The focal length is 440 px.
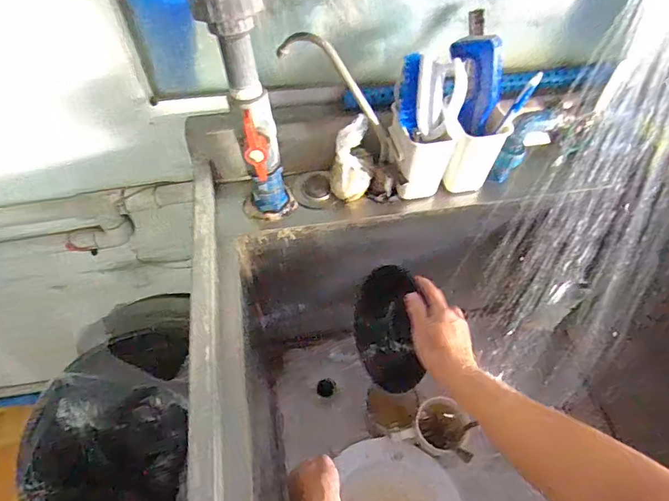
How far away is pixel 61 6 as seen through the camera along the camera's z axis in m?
0.99

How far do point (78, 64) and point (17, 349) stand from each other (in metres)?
0.93

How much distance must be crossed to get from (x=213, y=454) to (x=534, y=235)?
0.70 metres

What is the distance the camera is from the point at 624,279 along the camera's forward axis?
72.9 centimetres

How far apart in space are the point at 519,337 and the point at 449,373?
1.755 feet

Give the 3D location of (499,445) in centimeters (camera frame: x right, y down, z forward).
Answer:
(16.5, 19.4, 44.1)

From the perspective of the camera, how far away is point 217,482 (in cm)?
41.2

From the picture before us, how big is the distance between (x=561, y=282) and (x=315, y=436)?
22.24 inches

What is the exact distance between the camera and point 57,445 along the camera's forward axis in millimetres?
824

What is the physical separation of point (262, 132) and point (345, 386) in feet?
1.80

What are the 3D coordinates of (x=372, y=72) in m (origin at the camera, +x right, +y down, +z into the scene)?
(0.057, -0.265, 0.647)

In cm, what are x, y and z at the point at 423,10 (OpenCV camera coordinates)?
(11.6, -31.4, 56.6)

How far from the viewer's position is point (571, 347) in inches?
34.16

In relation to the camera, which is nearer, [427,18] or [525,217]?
[427,18]

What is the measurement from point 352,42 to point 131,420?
31.12 inches

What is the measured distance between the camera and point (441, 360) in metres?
0.50

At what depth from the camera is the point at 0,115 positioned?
99.4cm

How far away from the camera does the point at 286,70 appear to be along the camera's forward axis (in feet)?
1.96

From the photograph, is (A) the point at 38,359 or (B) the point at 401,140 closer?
(B) the point at 401,140

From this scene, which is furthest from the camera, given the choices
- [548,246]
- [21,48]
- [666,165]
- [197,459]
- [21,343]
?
[21,343]

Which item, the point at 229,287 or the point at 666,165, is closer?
the point at 229,287

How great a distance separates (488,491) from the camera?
0.78 metres

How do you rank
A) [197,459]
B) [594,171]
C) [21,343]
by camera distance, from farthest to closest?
[21,343] > [594,171] > [197,459]
